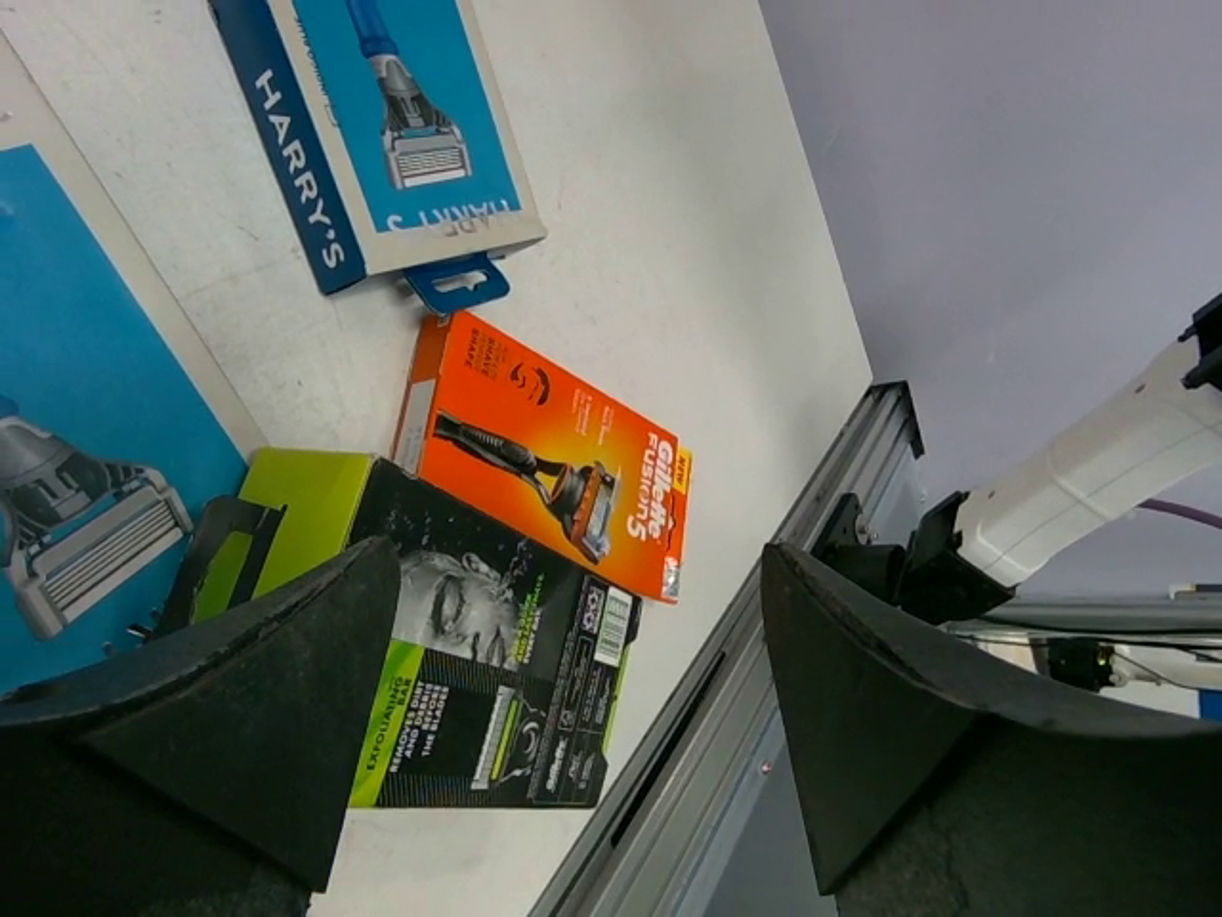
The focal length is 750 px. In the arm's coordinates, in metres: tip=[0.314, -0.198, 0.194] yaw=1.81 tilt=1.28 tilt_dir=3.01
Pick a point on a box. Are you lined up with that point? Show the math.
Box: at (503, 428)
Where the gripper would land if lowered straight down: (210, 585)
Gap right in the image ≈ 0.111 m
Gap up in the image ≈ 0.077 m
Image right, in the arm's axes = (cos(yaw), sin(yaw)) = (cos(1.81), sin(1.81)) = (-0.237, 0.972)
Image up, in the arm's axes = (-sin(yaw), cos(yaw)) = (-0.972, -0.237)
Move = gap right * image right + gap up * image up = 0.111 * (-0.237, 0.972) + 0.077 * (-0.972, -0.237) = (-0.101, 0.090) m
Goal = tip + move = (0.314, -0.198) + (-0.101, 0.090) = (0.213, -0.108) m
Length of the move = sqrt((-0.101)^2 + 0.090^2) = 0.135 m
Lined up (within 0.02 m)? 0.135 >= 0.02, so no
